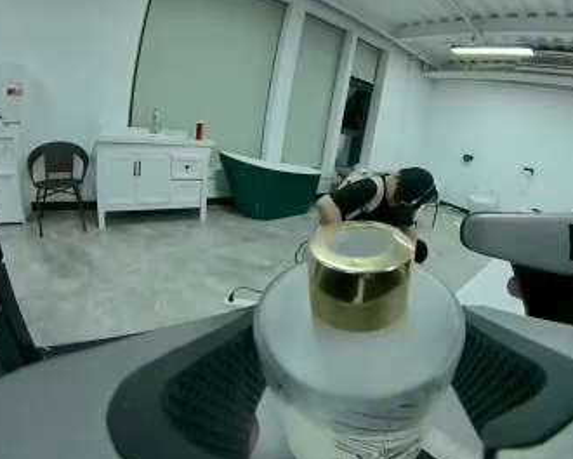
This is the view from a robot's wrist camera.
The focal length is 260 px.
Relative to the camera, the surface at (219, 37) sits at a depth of 2.54 m.
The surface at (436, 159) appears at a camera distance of 4.46 m.
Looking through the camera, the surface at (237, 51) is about 2.70 m away.
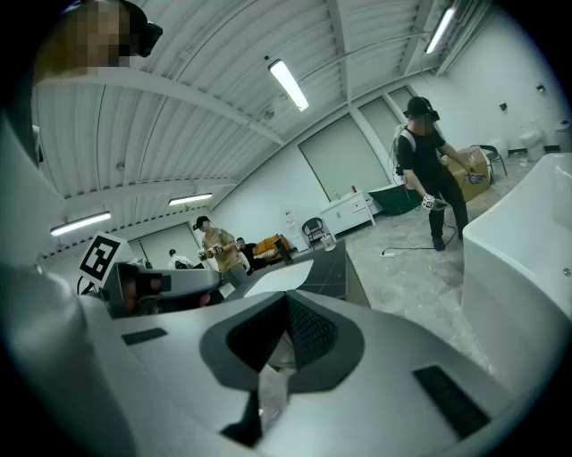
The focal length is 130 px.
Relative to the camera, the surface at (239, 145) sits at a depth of 2.63 m.
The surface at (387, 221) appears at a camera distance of 2.36 m.
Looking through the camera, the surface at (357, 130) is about 2.68 m away.
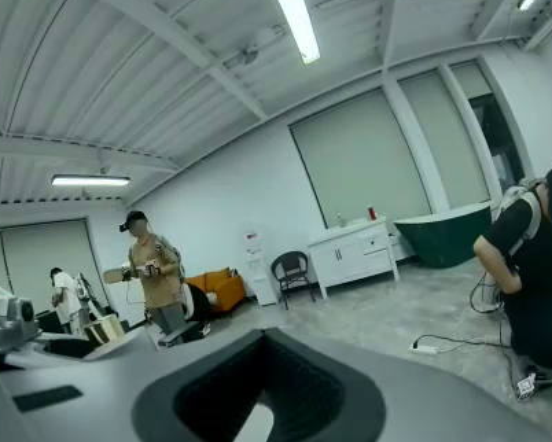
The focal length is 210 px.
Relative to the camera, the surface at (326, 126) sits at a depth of 3.03 m.
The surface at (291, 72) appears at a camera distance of 2.39 m.
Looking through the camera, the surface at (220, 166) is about 3.49 m away.
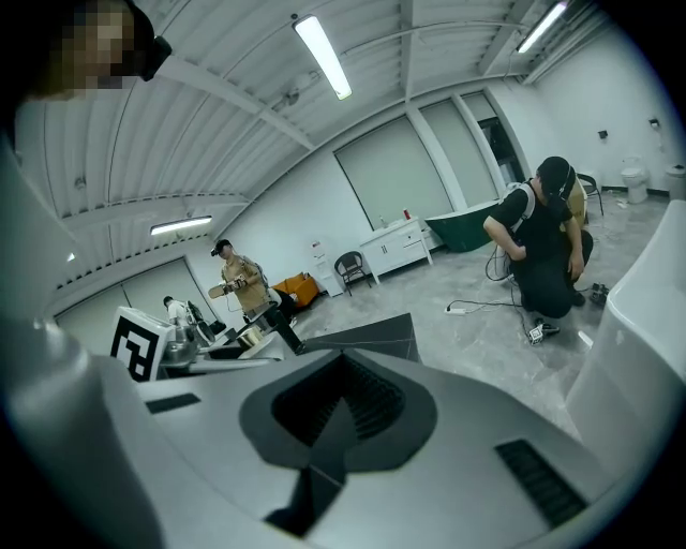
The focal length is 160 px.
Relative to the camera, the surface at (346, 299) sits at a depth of 2.77 m.
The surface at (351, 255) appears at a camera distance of 3.04 m.
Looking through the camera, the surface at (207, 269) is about 3.70 m away.
